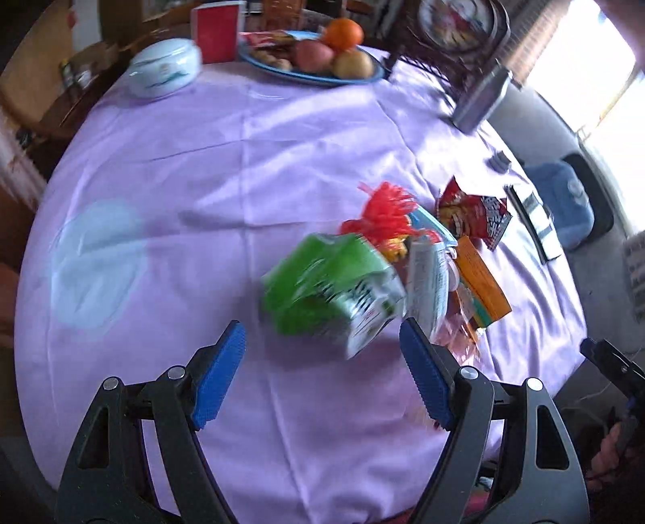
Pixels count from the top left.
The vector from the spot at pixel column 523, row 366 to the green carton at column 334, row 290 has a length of 28.8 cm.
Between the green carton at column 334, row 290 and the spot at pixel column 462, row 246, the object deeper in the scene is the spot at pixel column 462, row 246.
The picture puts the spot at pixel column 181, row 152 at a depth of 23.8 cm.
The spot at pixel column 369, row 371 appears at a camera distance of 19.0 cm.
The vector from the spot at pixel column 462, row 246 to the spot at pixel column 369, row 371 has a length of 16.8 cm.
